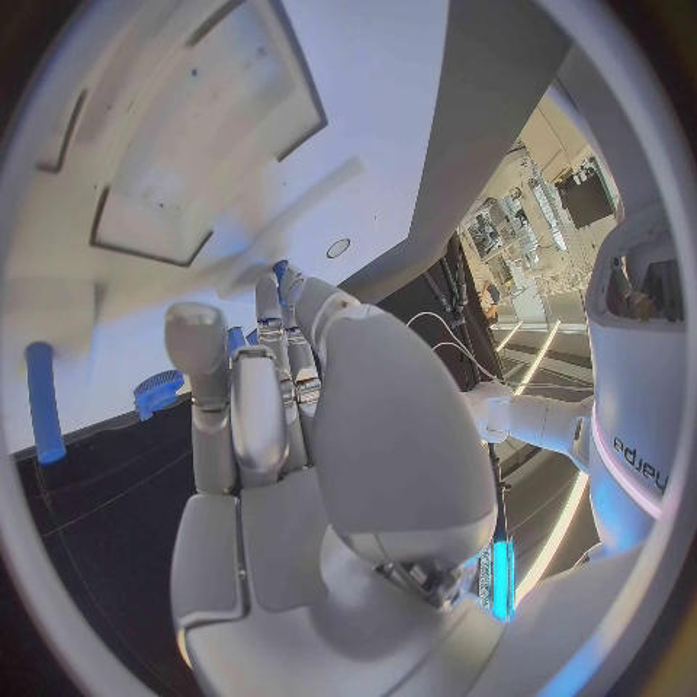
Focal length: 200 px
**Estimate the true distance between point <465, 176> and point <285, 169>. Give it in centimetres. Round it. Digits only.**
19

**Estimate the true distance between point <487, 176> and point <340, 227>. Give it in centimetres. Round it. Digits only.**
21

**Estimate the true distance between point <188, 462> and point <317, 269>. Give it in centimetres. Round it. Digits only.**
85

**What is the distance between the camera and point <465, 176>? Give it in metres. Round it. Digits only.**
0.15

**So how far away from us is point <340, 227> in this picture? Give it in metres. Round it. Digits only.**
0.13

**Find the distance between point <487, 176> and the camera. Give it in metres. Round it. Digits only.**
0.17

